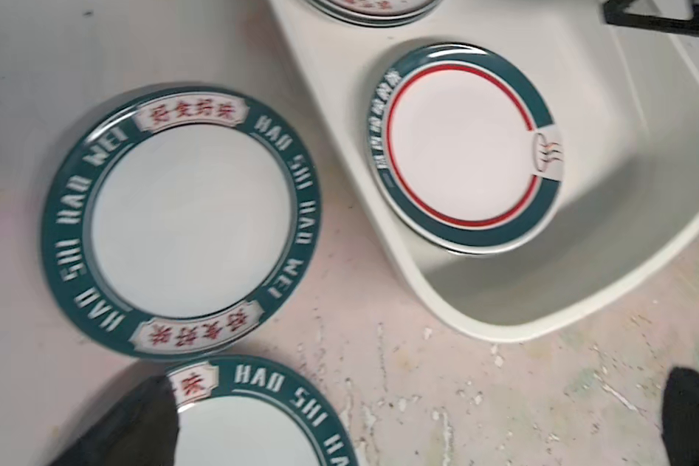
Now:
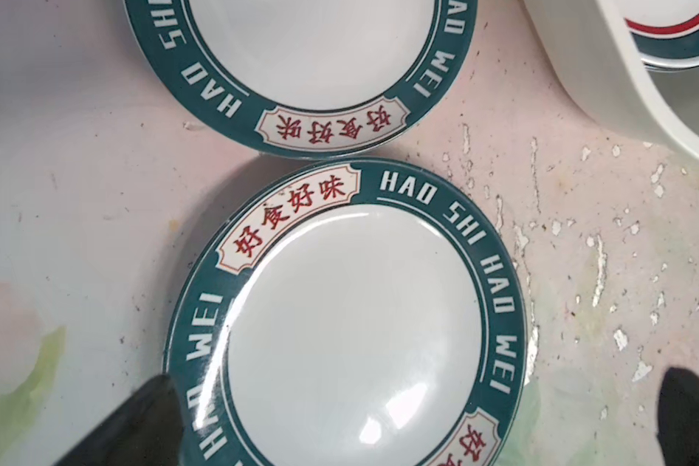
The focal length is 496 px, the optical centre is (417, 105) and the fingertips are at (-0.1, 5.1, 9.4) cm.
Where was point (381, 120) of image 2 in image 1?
[239, 320]
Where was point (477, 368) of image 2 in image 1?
out of view
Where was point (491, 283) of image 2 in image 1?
[333, 463]
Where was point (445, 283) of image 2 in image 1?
out of view
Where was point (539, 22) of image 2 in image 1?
[373, 225]
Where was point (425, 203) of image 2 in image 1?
[274, 391]
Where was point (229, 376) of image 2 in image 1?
out of view
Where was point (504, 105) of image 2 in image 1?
[354, 297]
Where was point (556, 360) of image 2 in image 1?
out of view
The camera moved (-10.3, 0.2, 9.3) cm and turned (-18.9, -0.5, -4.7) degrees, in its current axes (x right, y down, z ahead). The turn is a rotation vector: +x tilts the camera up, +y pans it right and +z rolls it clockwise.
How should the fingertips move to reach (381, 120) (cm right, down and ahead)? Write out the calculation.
In image 1: (239, 320)
Lens distortion: small
Corrected for the turn = (239, 320) rotated by (18.9, 0.5, 4.7) degrees = (248, 131)
Shift in x = 248 - 381 = -133 px
Pixels from centre = 248 - 417 = -169 px
Depth = (focal length * move right - pixels from centre * move ahead) / shift = (496 * (-10.3) - (-169) * 9.3) / (-133) = (-5108.8 - (-1571.7)) / (-133) = -3537.1 / (-133) = 26.6 cm
Right of the camera = (x - centre x) * depth / focal length = (381 - 417) * 26.6 / 496 = -1.9 cm
Down from the camera = (y - centre y) * depth / focal length = (120 - 105) * 26.6 / 496 = 0.8 cm
From the fingertips = (right, down, depth) - fingertips = (-1.9, 0.8, 26.6) - (-0.1, 5.1, 9.4) = (-1.8, -4.3, 17.2) cm
Would the fingertips close on that exact spot? no
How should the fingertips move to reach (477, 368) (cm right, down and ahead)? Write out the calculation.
In image 1: out of view, so can't triangulate
Depth by eye ≈ 27.1 cm
Right of the camera ≈ 3.3 cm
Down from the camera ≈ 13.3 cm
From the fingertips = (right, down, depth) - fingertips = (3.3, 13.3, 27.1) - (-0.1, 5.1, 9.4) = (3.4, 8.2, 17.7) cm
Would the fingertips close on that exact spot? no
